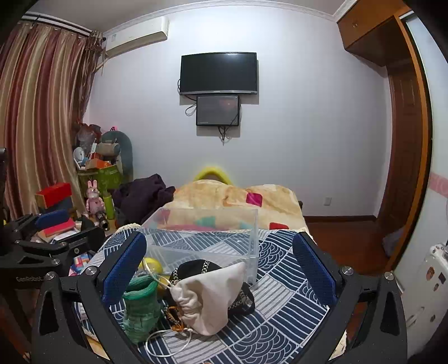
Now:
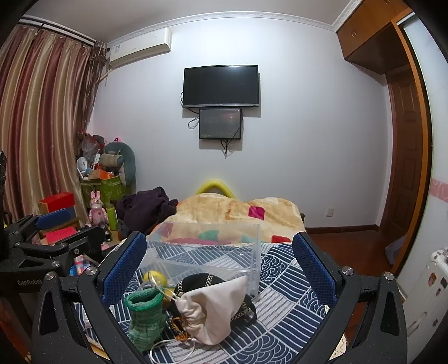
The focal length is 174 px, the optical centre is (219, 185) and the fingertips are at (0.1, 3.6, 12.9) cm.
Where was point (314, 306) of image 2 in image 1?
[314, 295]
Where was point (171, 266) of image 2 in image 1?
[167, 253]
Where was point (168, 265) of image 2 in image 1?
[164, 252]
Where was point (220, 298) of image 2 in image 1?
[217, 286]
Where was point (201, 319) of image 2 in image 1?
[197, 308]
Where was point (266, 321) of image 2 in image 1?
[264, 310]
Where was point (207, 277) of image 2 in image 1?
[203, 263]
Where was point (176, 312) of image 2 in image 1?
[171, 300]
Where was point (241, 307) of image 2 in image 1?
[239, 295]
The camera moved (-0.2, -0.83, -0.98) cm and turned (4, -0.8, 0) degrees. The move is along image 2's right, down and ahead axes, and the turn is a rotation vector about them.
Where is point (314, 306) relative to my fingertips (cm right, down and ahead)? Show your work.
Same point in image 1: (314, 295)
Lens distortion: too large to triangulate
Estimated depth ≈ 21.0 cm
Right of the camera ≈ 16.5 cm
Down from the camera ≈ 20.8 cm
From the fingertips = (right, down, depth) - fingertips = (16.5, 20.8, 21.0) - (0.1, 3.6, 12.9) = (16.4, 17.2, 8.1) cm
Between the fingers? no
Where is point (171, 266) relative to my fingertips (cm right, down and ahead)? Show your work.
Same point in image 1: (167, 253)
Lens distortion: too large to triangulate
Estimated depth ≈ 28.6 cm
Right of the camera ≈ -8.8 cm
Down from the camera ≈ 14.9 cm
From the fingertips = (right, down, depth) - fingertips = (-8.8, 14.9, 28.6) - (0.1, 3.6, 12.9) = (-8.9, 11.3, 15.7) cm
Between the fingers? no
